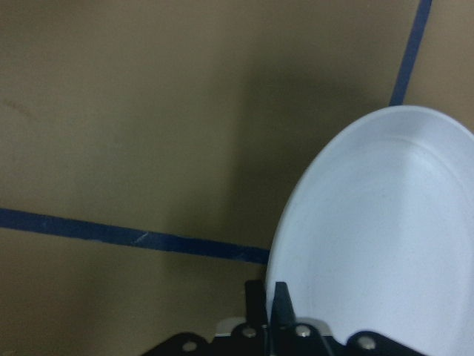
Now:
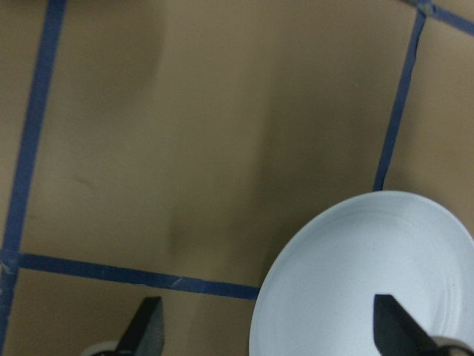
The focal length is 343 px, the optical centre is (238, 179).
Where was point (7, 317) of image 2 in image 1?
out of view
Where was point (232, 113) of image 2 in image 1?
[214, 20]
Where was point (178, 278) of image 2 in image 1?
[144, 233]
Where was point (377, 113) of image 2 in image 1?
[394, 36]
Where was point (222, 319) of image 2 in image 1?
[199, 283]
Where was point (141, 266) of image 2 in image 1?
[95, 217]
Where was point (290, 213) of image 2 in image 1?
[285, 156]
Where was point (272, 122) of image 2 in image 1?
[266, 37]
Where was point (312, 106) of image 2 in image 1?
[316, 19]
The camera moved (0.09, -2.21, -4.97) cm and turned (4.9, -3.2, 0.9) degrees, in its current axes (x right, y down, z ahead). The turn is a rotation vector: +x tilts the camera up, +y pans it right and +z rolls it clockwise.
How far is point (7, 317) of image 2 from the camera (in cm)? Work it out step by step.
Match in image 1: out of view, so can't triangulate
Depth ≈ 21.6 cm
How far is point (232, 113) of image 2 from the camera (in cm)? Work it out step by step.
Match in image 1: (214, 20)
Lens distortion: small
Corrected for the turn = (214, 20) rotated by (-4.9, 3.2, -0.9) degrees = (232, 55)
Shift in y = 55 - 113 = -58 px
Pixels from centre = 55 - 179 = -124 px
Depth = (focal length * move down - pixels from centre * move ahead) / shift = (343 * (-2.21) - (-124) * (-4.97)) / (-58) = (-758.03 - 616.28) / (-58) = -1374.31 / (-58) = 23.7 cm
